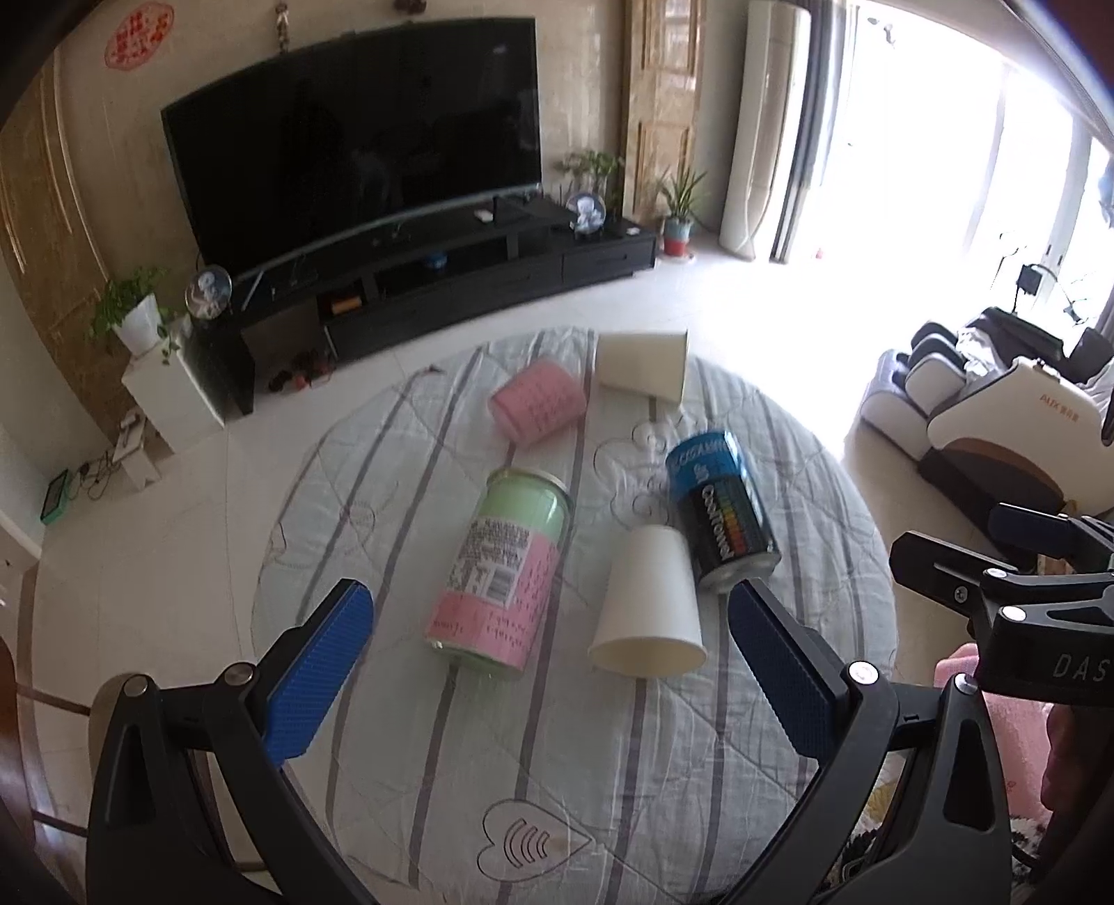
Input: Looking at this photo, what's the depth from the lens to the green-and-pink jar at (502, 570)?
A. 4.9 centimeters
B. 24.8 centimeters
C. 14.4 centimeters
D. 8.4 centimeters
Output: B
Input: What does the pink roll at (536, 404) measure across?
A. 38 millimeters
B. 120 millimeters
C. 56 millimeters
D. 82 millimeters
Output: D
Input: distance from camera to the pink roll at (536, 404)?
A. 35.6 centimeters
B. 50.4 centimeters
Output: A
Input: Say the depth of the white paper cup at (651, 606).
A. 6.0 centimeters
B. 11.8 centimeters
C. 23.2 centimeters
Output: C
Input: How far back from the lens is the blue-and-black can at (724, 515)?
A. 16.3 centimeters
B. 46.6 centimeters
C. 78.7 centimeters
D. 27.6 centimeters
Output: D
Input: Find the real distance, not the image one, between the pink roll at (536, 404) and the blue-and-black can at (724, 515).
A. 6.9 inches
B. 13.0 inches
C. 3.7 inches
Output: A
